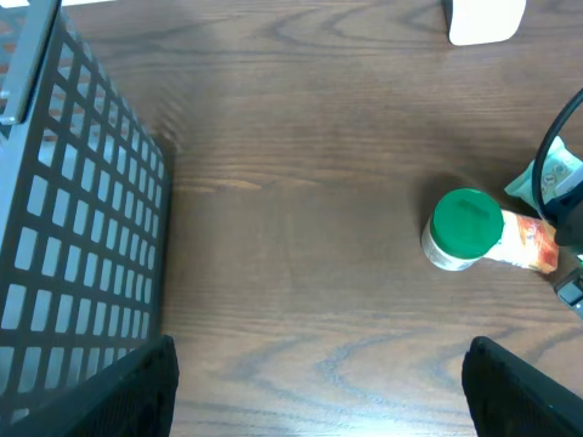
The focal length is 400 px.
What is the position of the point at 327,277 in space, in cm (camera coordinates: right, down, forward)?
(4.2, 6.8, 45.2)

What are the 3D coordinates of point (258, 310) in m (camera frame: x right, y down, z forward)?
(-0.037, 0.105, 0.454)

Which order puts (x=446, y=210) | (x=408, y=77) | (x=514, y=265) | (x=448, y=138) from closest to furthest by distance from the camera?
(x=446, y=210) < (x=514, y=265) < (x=448, y=138) < (x=408, y=77)

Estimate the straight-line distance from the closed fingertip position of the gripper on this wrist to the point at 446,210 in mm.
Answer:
308

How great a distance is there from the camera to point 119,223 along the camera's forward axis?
0.37m

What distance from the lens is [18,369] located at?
0.775 ft

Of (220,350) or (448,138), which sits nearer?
(220,350)

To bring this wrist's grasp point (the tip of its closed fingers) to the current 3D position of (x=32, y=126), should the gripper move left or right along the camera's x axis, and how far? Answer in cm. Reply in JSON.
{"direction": "left", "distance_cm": 16.1}

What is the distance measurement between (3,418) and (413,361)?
0.35 m

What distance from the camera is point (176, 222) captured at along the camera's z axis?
0.50m

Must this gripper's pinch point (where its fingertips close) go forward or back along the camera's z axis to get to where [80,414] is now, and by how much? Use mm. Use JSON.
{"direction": "back", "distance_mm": 31}

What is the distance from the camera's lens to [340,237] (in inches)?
18.26

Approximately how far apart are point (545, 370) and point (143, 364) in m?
0.44

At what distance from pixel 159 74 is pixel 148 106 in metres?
0.05

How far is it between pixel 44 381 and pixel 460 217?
348 mm

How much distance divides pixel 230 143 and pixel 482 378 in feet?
1.57

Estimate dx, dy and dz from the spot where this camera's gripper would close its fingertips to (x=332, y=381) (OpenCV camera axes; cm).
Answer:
(3.8, 14.1, 32.3)

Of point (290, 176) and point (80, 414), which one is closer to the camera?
point (80, 414)

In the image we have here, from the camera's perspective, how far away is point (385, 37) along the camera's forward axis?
542 millimetres

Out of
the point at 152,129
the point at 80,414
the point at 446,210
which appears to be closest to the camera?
the point at 80,414

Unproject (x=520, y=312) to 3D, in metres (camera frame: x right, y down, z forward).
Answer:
(0.248, 0.102, 0.409)

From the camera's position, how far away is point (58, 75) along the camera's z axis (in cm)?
28.8

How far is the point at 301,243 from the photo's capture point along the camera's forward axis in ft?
1.54

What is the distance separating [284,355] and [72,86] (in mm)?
321

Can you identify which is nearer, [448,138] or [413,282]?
[413,282]

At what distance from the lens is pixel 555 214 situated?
0.29 metres

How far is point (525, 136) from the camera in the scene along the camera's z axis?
1.528 ft
